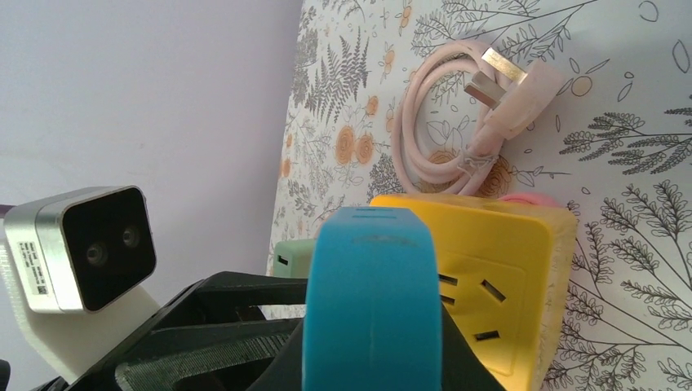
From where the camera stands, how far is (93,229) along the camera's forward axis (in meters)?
0.130

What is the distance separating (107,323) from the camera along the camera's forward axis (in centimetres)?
15.0

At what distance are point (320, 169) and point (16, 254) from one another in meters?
0.307

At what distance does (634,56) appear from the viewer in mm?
144

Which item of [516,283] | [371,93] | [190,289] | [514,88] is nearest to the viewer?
[516,283]

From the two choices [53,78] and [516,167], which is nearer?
[516,167]

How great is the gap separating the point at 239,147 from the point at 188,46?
0.524 ft

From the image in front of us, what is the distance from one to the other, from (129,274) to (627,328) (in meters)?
0.206

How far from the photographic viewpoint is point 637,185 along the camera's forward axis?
0.140 meters

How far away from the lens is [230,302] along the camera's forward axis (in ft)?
0.552

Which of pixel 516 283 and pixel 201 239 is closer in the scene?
pixel 516 283

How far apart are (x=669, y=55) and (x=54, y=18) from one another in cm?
59.0

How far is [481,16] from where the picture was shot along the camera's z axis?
0.709 ft

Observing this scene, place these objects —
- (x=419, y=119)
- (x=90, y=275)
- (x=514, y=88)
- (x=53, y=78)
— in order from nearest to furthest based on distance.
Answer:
1. (x=90, y=275)
2. (x=514, y=88)
3. (x=419, y=119)
4. (x=53, y=78)

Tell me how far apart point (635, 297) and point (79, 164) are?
1.932ft

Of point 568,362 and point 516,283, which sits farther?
point 568,362

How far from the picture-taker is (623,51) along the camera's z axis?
147 millimetres

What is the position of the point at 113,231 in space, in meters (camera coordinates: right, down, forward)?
(-0.094, 0.013, 0.139)

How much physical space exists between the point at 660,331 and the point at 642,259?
2.7 centimetres

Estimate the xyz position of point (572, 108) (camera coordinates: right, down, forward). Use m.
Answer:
(0.106, -0.043, 0.164)

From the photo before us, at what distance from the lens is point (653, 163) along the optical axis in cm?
13.6

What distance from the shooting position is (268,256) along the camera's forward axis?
22.11 inches

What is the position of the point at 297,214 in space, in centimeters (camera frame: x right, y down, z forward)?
(-6.6, 2.1, 46.5)
